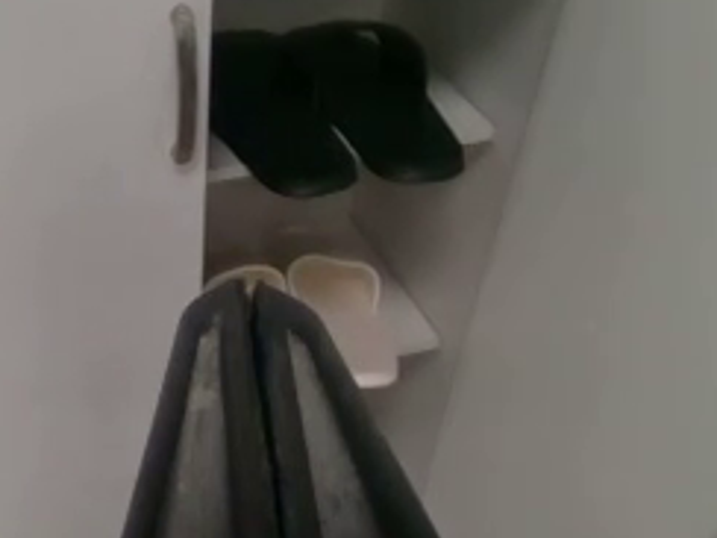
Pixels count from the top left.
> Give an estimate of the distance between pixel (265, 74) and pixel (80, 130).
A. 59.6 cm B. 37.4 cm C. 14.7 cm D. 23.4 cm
D
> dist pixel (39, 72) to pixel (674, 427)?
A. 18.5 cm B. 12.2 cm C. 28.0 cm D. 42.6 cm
D
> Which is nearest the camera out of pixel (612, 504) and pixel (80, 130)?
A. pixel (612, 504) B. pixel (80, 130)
B
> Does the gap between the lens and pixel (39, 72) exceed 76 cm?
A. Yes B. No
B
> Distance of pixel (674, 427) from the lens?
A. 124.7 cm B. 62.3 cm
B
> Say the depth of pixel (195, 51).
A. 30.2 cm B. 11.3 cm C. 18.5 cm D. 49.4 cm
D
